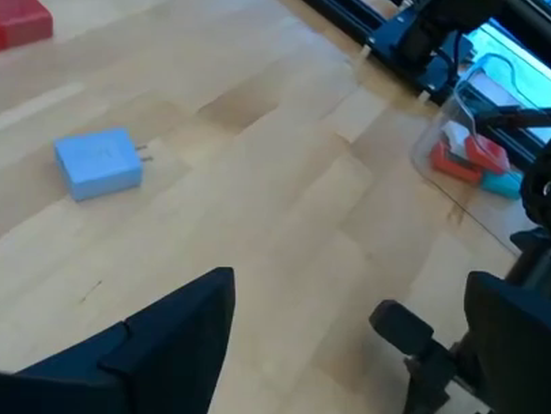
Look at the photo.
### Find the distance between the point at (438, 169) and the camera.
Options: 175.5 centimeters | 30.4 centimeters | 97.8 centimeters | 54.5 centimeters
54.5 centimeters

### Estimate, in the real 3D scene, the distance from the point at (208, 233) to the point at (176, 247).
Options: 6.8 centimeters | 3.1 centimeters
3.1 centimeters

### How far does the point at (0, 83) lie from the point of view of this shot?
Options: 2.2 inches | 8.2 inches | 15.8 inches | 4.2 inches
15.8 inches

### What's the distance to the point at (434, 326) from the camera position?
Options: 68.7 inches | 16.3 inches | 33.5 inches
16.3 inches

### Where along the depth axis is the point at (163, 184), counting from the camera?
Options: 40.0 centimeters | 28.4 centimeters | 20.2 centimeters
40.0 centimeters

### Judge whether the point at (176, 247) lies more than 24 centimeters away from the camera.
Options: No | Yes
Yes

